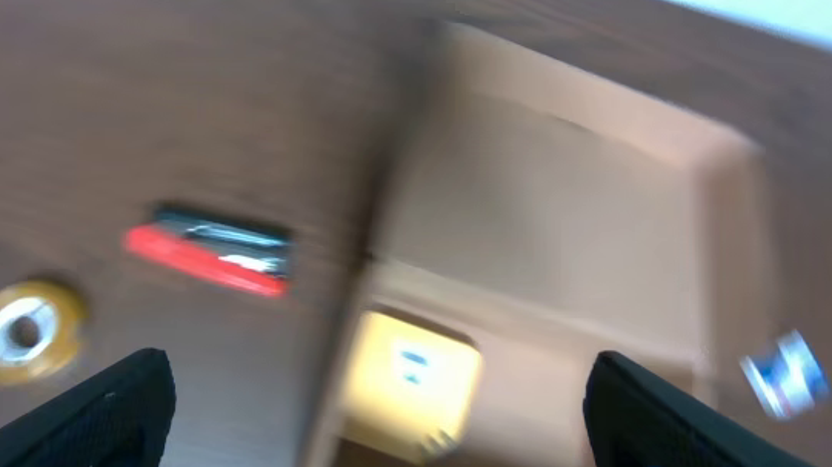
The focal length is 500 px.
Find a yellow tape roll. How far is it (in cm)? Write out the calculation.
Location: (22, 337)
Endpoints: (25, 283), (25, 381)
Span in pixels = 381 - 283 = 98 px
True span ≈ 5.7 cm
Depth = focal length × true span / span in pixels = 500 × 5.7 / 98 = 29.1 cm
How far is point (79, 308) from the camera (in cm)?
31.3
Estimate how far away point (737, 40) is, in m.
0.478
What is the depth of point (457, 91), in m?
0.318
